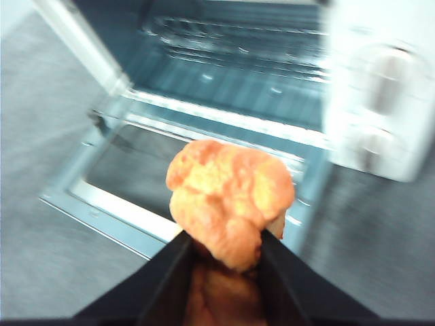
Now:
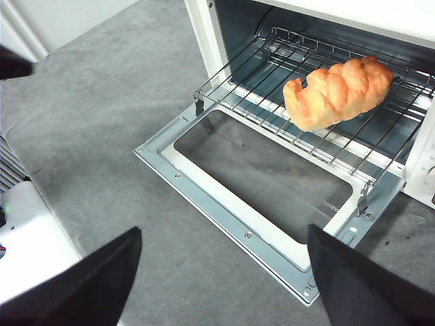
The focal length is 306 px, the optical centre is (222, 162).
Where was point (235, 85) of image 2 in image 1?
[139, 92]
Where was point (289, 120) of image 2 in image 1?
[204, 117]
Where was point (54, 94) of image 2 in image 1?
out of view
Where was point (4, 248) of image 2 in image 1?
out of view
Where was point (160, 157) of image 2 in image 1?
[71, 196]
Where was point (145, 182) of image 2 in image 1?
[66, 228]
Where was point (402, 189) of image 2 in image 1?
[333, 160]
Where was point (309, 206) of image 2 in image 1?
hidden
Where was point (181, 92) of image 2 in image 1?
[87, 113]
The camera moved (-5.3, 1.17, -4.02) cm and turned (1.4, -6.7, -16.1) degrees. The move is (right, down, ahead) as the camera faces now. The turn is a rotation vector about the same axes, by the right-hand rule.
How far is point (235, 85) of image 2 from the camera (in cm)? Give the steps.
In image 1: (139, 92)
Lens distortion: small
With the camera's turn undone = (139, 92) rotated by (-1.4, 6.7, 16.1) degrees = (197, 86)
Disparity in x = 197 − 235 = -38 px
Pixels from centre = 197 − 222 = -25 px
Depth = (focal length × move right − pixels from centre × move ahead) / disparity = (306 × (-5.3) − (-25) × (-4.02)) / (-38) = (-1621.8 − 100.5) / (-38) = -1722.3 / (-38) = 45.3 cm
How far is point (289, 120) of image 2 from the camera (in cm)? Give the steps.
In image 1: (204, 117)
Lens distortion: small
With the camera's turn undone = (204, 117) rotated by (-1.4, 6.7, 16.1) degrees = (251, 126)
Disparity in x = 251 − 289 = -38 px
Pixels from centre = 251 − 222 = 29 px
Depth = (focal length × move right − pixels from centre × move ahead) / disparity = (306 × (-5.3) − 29 × (-4.02)) / (-38) = (-1621.8 − (-116.58)) / (-38) = -1505.22 / (-38) = 39.6 cm
